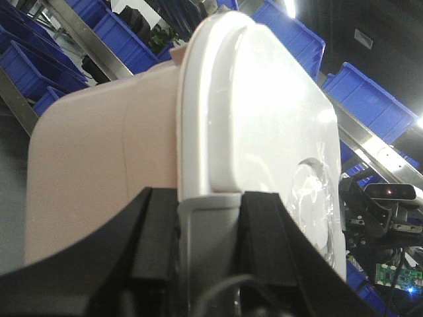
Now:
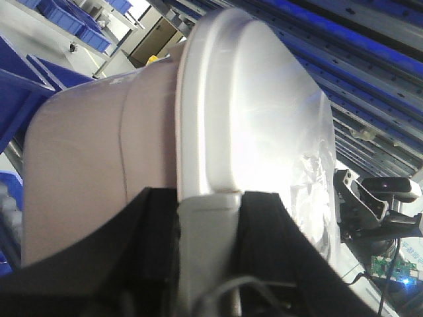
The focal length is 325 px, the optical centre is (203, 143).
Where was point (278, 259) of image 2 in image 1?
on the gripper
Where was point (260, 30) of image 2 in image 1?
[261, 33]
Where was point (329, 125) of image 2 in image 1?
[332, 130]
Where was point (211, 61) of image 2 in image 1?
[213, 63]
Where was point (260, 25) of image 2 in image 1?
[262, 29]
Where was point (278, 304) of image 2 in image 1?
on the gripper
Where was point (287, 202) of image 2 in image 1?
[289, 206]
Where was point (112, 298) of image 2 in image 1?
on the gripper
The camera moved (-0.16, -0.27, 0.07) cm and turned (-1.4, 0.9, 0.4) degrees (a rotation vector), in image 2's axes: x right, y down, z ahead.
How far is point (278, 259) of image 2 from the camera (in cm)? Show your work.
Match in image 1: it moves with the camera, so can't triangulate
Depth by eye ≈ 7.7 cm
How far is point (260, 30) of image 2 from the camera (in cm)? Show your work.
Match in image 1: (261, 33)
Lens distortion: small
With the camera's turn undone = (261, 33) rotated by (1.4, -0.9, -0.4) degrees = (255, 24)
Disparity in y = 24 − 30 = -6 px, too small to triangulate
Depth by eye ≈ 15.6 cm
